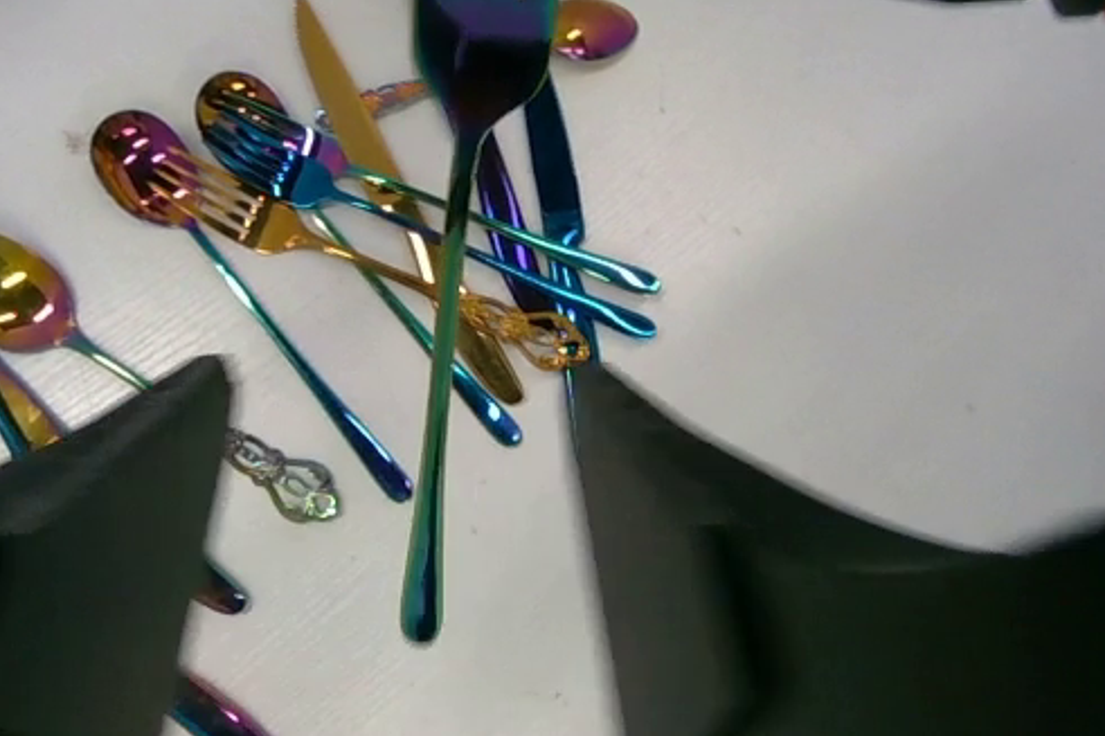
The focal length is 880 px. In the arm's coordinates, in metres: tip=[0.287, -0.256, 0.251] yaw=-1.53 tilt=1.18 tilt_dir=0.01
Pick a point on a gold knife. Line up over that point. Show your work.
Gold knife: at (338, 93)
Where the gripper would land: (371, 478)
Offset right in the picture: about -0.020 m
Offset up in the picture: about 0.173 m
Picture right, in the arm's axes = (cos(yaw), sin(yaw)) = (cos(-1.53), sin(-1.53)) = (0.041, -0.999)
Picture up, in the arm's axes = (-sin(yaw), cos(yaw)) = (0.999, 0.041)
Move = offset right * picture right + offset up * picture up = -0.020 * (0.041, -0.999) + 0.173 * (0.999, 0.041) = (0.172, 0.027) m
New position = tip + move = (0.287, -0.256) + (0.172, 0.027) = (0.459, -0.229) m
Length of the move = sqrt(0.172^2 + 0.027^2) = 0.174 m
Lined up before moving (within 0.02 m)? 0.174 >= 0.02, so no
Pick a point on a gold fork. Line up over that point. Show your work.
Gold fork: at (248, 217)
Where the gripper would land: (371, 478)
Offset right in the picture: about -0.058 m
Offset up in the picture: about 0.111 m
Picture right, in the arm's axes = (cos(yaw), sin(yaw)) = (cos(-1.53), sin(-1.53)) = (0.041, -0.999)
Picture up, in the arm's axes = (-sin(yaw), cos(yaw)) = (0.999, 0.041)
Move = offset right * picture right + offset up * picture up = -0.058 * (0.041, -0.999) + 0.111 * (0.999, 0.041) = (0.109, 0.062) m
New position = tip + move = (0.287, -0.256) + (0.109, 0.062) = (0.396, -0.194) m
Length of the move = sqrt(0.109^2 + 0.062^2) = 0.125 m
Lined up before moving (within 0.02 m)? 0.125 >= 0.02, so no
